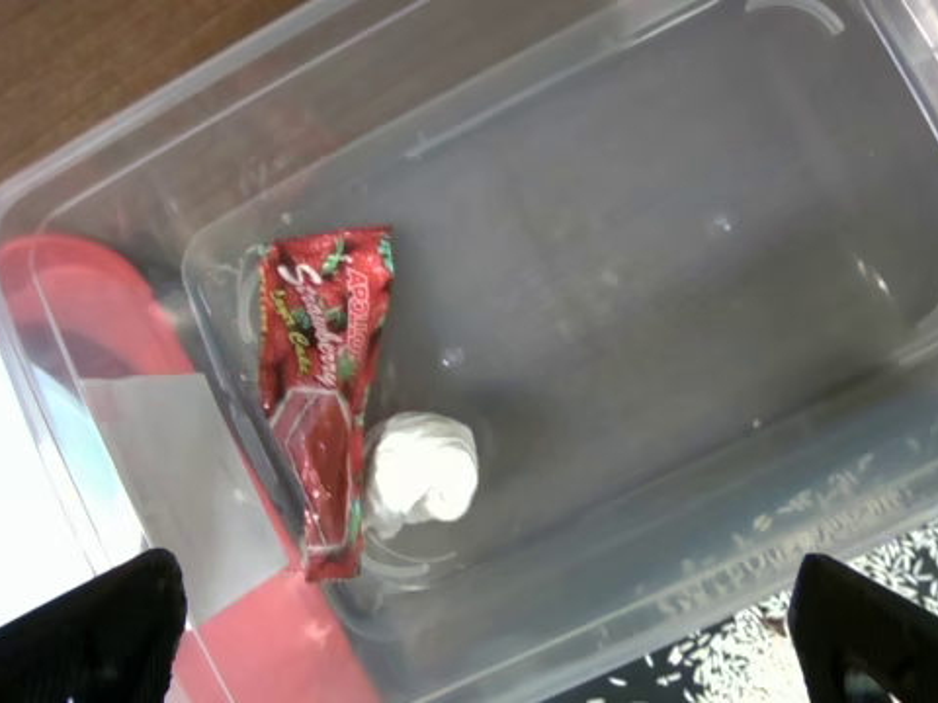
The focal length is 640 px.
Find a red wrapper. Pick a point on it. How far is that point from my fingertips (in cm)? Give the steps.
Where the fingertips would meet: at (485, 581), depth ≈ 9.5 cm
Red wrapper: at (325, 270), depth ≈ 25.7 cm
Ahead = object depth - fingertip depth = 25.7 - 9.5 = 16.2 cm
Right of the fingertips ≈ -6.5 cm
Down from the fingertips ≈ -6.7 cm
Distance = sqrt(ahead^2 + right^2 + down^2) = sqrt(16.2^2 + (-6.5)^2 + (-6.7)^2) = 18.7 cm
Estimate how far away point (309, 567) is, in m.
0.229
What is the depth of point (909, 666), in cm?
6.9
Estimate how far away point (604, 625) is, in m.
0.175
